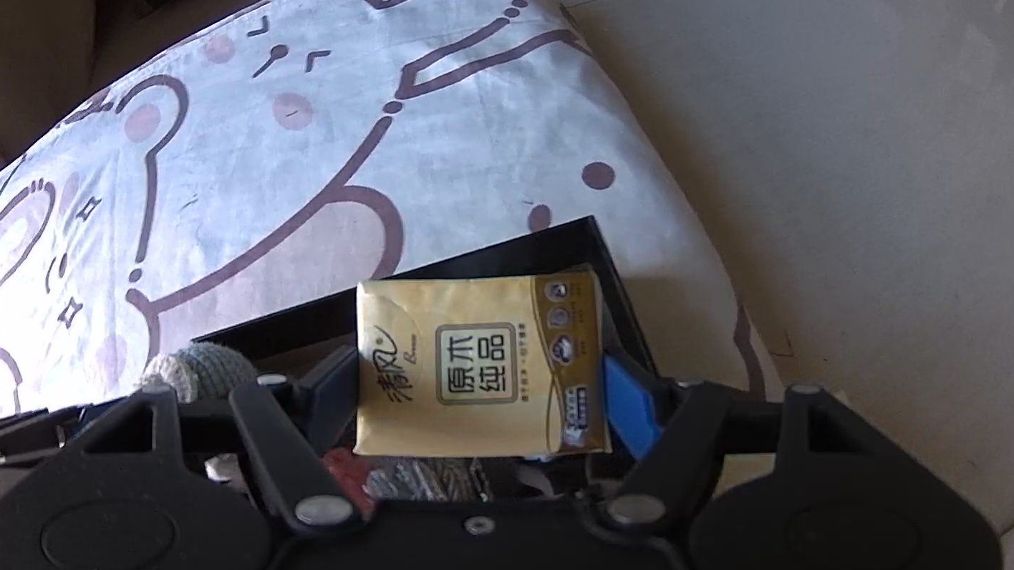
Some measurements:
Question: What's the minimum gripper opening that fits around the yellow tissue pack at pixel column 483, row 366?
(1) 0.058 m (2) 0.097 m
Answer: (1) 0.058 m

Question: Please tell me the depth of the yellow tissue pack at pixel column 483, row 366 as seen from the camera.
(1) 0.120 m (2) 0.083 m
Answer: (1) 0.120 m

